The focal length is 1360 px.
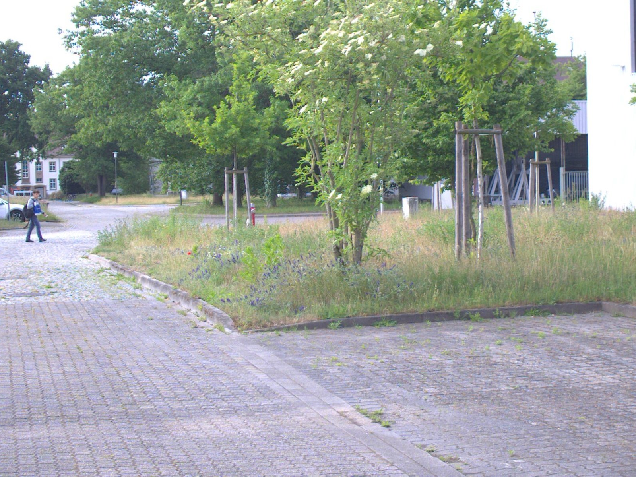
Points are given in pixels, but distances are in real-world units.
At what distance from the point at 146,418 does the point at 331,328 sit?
201 inches

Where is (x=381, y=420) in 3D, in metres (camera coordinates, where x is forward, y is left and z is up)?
(9.80, -0.45, -1.30)

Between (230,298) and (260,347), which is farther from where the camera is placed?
(230,298)

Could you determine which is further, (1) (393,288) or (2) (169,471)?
(1) (393,288)

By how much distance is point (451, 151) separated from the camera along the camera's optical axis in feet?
69.5

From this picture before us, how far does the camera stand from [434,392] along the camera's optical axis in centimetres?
1071

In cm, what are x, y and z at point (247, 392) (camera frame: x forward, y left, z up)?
(1092, 56, -123)

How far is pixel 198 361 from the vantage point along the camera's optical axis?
42.1 ft

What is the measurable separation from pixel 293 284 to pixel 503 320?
8.06ft

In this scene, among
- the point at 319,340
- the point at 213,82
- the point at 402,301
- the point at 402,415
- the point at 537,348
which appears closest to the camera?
the point at 402,415

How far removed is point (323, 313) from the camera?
15124mm

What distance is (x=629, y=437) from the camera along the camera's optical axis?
8.76 meters

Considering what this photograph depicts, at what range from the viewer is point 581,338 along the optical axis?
44.6ft

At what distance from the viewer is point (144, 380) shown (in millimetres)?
11786

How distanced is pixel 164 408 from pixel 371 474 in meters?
2.77

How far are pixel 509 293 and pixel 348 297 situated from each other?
1891 mm

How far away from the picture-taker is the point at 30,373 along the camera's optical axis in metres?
12.1

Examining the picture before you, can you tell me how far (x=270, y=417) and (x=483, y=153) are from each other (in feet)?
28.4

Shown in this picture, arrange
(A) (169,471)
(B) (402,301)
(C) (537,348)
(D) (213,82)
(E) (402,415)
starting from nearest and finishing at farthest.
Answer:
(A) (169,471) → (E) (402,415) → (C) (537,348) → (B) (402,301) → (D) (213,82)

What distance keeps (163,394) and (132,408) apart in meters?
0.62

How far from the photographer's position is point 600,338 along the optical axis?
1347 centimetres

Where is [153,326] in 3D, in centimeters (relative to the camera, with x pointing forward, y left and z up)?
(1592, 192, -102)

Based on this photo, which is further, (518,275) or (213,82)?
(213,82)
